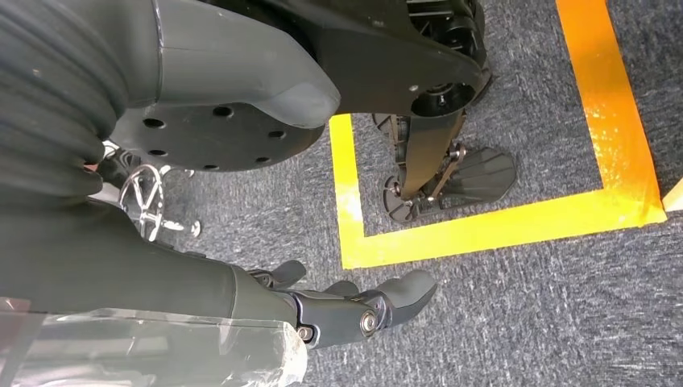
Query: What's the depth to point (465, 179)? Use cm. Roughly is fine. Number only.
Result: 76
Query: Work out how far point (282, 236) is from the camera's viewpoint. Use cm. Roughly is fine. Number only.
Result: 109
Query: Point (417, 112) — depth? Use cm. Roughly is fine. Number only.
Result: 33
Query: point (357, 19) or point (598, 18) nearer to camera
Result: point (357, 19)
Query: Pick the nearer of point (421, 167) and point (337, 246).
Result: point (421, 167)
